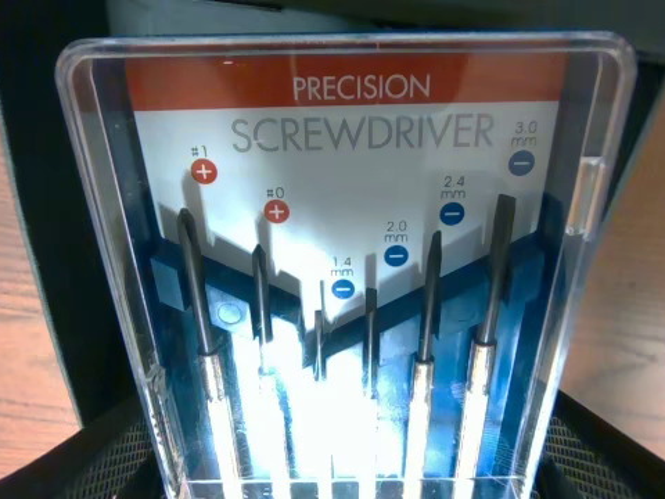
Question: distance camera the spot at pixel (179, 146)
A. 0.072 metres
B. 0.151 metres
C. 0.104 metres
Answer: A

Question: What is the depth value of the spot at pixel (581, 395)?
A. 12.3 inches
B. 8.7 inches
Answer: A

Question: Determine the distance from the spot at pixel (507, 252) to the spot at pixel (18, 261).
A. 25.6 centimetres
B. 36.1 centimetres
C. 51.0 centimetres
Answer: A

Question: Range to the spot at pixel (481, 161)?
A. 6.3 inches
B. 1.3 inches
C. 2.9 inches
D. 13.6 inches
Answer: C

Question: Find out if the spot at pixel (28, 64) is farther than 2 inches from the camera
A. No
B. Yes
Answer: B

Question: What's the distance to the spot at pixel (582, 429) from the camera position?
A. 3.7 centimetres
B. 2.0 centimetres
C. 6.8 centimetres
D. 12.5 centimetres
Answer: C

